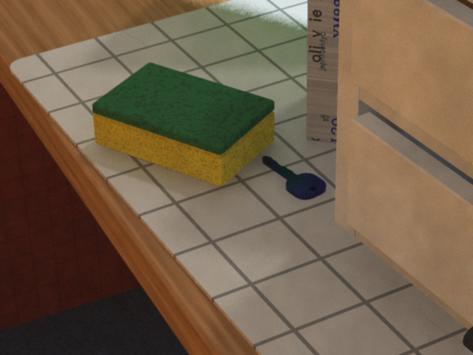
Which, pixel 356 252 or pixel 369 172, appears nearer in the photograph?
pixel 369 172

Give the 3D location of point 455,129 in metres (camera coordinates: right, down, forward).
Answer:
(0.093, -0.020, 0.598)

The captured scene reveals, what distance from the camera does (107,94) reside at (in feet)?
2.60

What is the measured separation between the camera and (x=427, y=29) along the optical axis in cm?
59.2

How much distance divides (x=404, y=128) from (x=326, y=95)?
13.3cm

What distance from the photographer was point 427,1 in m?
0.59

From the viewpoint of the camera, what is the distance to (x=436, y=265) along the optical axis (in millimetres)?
645

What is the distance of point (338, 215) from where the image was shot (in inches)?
28.77

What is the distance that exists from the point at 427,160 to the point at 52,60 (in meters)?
0.33

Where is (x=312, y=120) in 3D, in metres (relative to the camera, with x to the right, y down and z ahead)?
(0.043, -0.032, 0.792)

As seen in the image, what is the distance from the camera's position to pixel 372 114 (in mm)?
670

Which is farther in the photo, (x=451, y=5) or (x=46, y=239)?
(x=46, y=239)

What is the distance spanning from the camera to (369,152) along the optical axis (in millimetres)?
663

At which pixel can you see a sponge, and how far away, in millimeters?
[184,123], 767 millimeters

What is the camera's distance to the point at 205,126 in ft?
2.51

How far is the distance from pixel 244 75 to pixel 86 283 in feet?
3.87

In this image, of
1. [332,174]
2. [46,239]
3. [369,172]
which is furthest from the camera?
[46,239]

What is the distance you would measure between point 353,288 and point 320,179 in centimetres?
9.2
